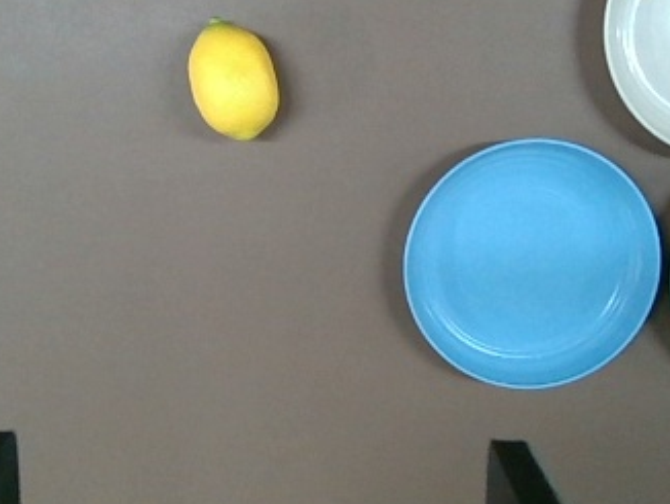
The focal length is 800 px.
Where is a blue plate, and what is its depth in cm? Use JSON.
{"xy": [533, 256], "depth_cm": 63.0}
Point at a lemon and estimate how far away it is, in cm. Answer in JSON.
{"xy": [231, 70], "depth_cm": 56.4}
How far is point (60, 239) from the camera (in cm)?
64.8
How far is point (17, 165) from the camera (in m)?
0.64
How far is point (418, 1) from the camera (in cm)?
61.3
